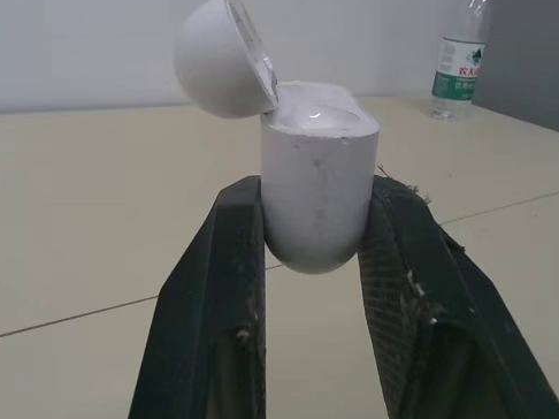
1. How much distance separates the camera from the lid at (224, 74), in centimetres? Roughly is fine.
7 centimetres
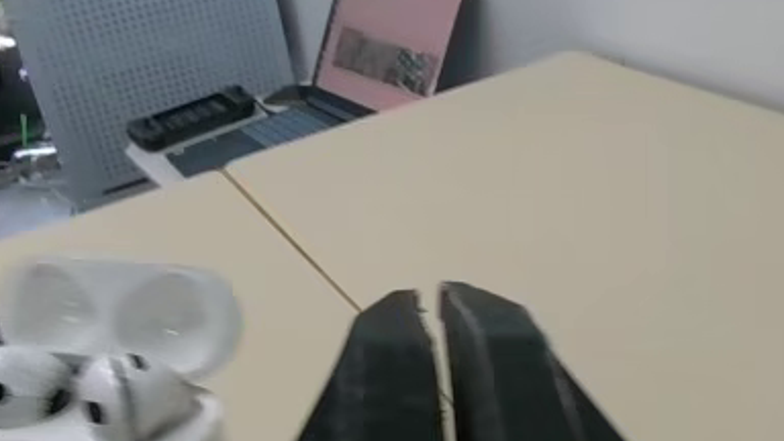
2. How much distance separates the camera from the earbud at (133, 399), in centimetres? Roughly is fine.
14 centimetres
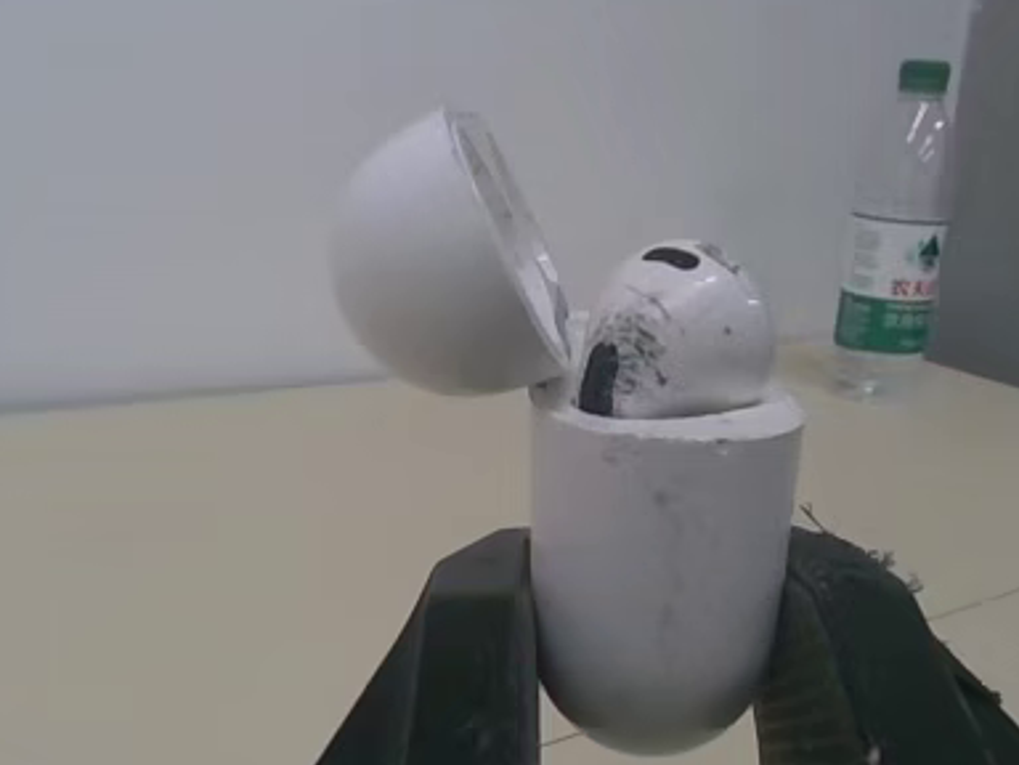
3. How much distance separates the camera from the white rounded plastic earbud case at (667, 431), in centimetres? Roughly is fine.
7 centimetres
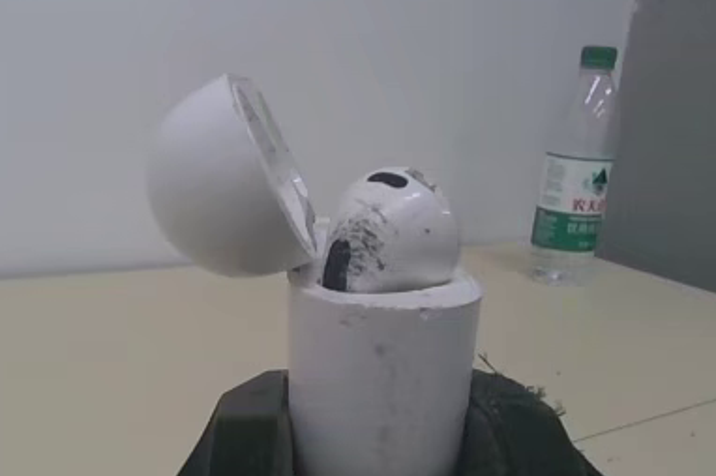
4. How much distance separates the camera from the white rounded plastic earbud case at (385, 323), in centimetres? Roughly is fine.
7 centimetres
